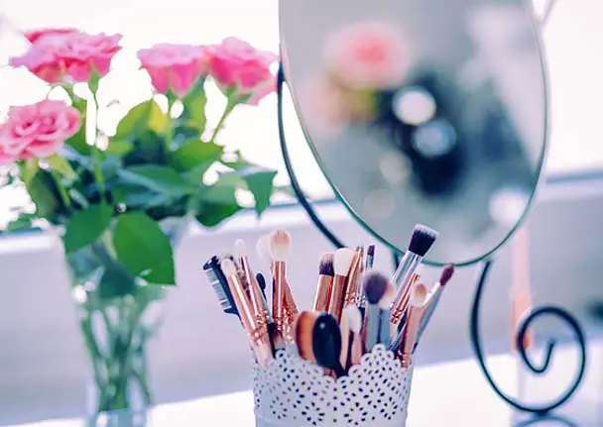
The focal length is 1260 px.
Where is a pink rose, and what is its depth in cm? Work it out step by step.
Position in the image: (69, 55)
Edge pixels: (11, 62), (120, 49)
Apparent span = √((120 - 11)² + (62 - 49)²) = 110 px
True span ≈ 8.5 cm
Depth = focal length × true span / apparent span = 1260 × 8.5 / 110 = 97.4 cm
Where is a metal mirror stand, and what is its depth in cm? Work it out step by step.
Position in the image: (476, 297)
Edge pixels: (277, 113), (574, 389)
Apparent span = √((574 - 277)² + (389 - 113)²) = 405 px
True span ≈ 34.5 cm
Depth = focal length × true span / apparent span = 1260 × 34.5 / 405 = 107.3 cm
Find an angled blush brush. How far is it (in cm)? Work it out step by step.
Position in the image: (433, 300)
Edge pixels: (415, 347), (450, 265)
Apparent span = √((450 - 415)² + (347 - 265)²) = 89 px
True span ≈ 6.7 cm
Depth = focal length × true span / apparent span = 1260 × 6.7 / 89 = 94.9 cm
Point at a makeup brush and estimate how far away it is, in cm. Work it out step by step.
Position in the image: (281, 284)
Edge pixels: (278, 230), (287, 342)
Apparent span = √((287 - 278)² + (342 - 230)²) = 112 px
True span ≈ 8.4 cm
Depth = focal length × true span / apparent span = 1260 × 8.4 / 112 = 94.5 cm
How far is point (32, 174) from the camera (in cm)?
98.8
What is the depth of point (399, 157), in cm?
105.6
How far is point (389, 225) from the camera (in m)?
1.050
